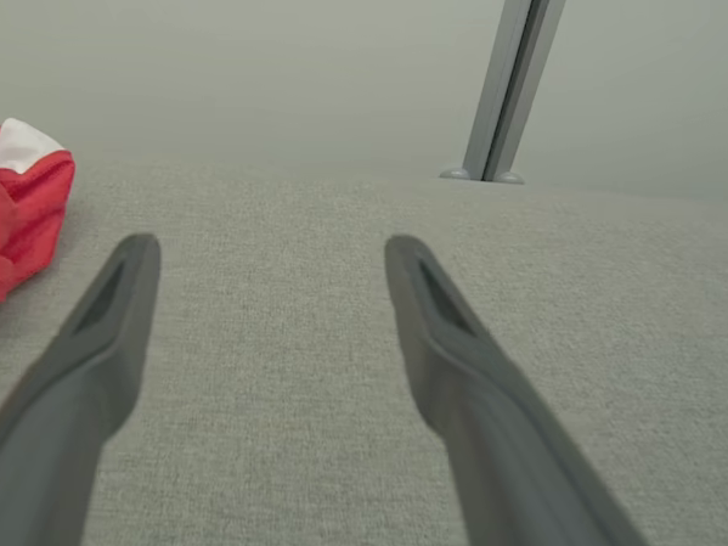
which of the spot at (697, 192) and the spot at (446, 317) does the camera see from farther away
(A) the spot at (446, 317)
(B) the spot at (697, 192)
Answer: B
Check the photo: how much farther is the spot at (297, 83) than the spot at (286, 341)?
(A) 599 mm
(B) 424 mm
Answer: B
At what distance from the camera does the spot at (207, 55) appear?
(A) 1200 mm
(B) 2119 mm
(C) 680 mm
(D) 3739 mm
Answer: C
Which object, the spot at (184, 232) or the spot at (648, 78), has more distance to the camera?
(A) the spot at (648, 78)
(B) the spot at (184, 232)
Answer: A
Give me the direct distance from the spot at (207, 55) to the spot at (446, 317).
(A) 1403 mm
(B) 681 mm
(C) 2889 mm
(D) 331 mm
Answer: B
